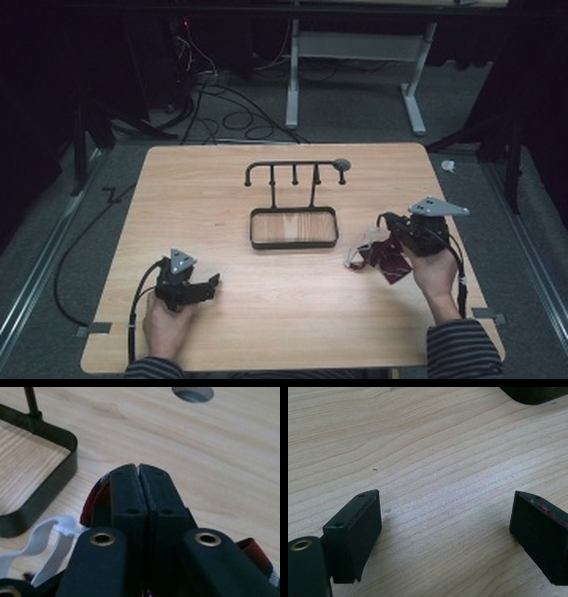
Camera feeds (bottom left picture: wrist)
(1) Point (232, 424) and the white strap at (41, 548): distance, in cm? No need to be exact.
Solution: about 23 cm
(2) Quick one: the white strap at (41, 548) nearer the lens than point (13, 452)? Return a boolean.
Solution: true
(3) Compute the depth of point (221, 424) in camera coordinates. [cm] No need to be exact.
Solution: about 33 cm
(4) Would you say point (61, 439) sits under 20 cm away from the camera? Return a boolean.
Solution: false
